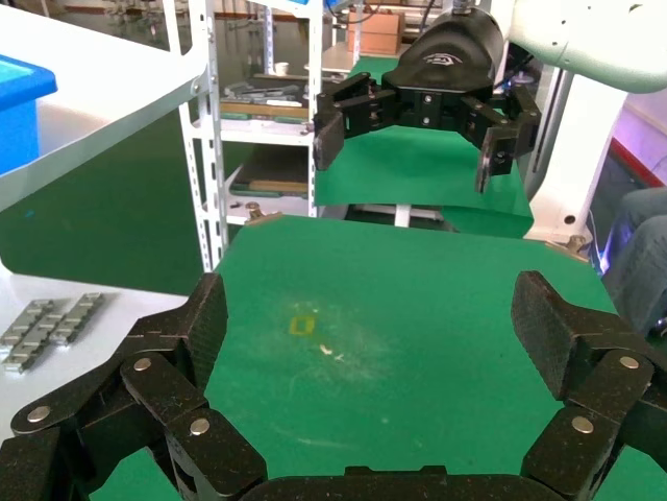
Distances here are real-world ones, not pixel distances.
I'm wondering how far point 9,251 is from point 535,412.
~2.18 m
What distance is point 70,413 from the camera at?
~0.09 m
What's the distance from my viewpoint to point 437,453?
~0.43 m
